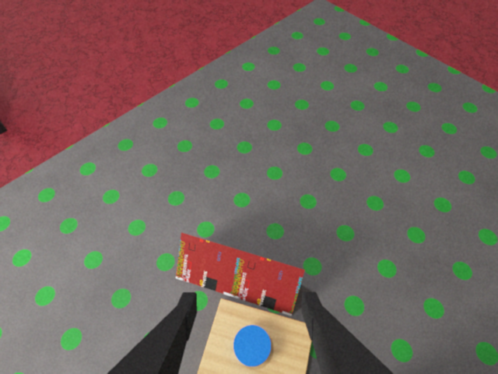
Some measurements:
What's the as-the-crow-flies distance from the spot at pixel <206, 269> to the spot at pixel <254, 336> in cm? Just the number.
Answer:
7.2
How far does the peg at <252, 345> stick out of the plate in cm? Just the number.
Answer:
0.7
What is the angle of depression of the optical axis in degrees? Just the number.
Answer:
59
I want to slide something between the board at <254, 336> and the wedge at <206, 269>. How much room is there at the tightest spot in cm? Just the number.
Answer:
0.4
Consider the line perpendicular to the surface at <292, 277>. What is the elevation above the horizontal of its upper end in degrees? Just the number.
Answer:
37
